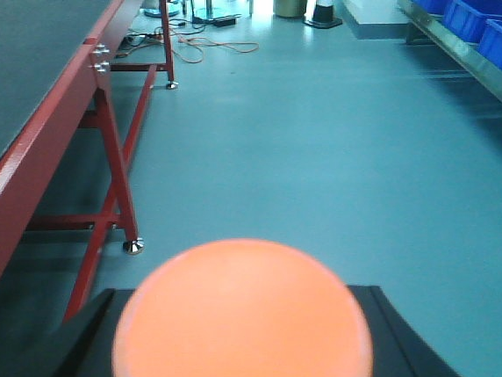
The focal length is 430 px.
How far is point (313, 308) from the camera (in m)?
0.089
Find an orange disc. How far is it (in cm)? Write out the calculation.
Position in the image: (241, 329)
Opposite edges: (117, 330), (368, 330)
Size in the image = 368 - 117 = 251 px
Actual size ~ 4.9 cm
Distance from the camera = focal length * actual size / size in the image = 430 * 4.9 / 251 = 8.4 cm
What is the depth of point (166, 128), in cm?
226.4
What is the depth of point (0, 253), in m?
0.636
